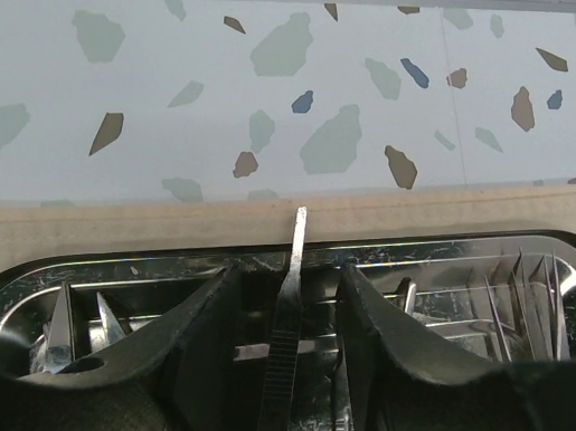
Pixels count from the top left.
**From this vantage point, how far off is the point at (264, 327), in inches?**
It's about 6.2 inches away.

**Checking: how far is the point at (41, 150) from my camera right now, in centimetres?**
15.7 centimetres or so.

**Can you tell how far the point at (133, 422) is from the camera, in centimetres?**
Maybe 5.7 centimetres.

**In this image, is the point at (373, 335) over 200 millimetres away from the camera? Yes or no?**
No

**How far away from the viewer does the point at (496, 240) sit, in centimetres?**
It's 17.0 centimetres away.

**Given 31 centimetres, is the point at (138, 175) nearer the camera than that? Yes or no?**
Yes

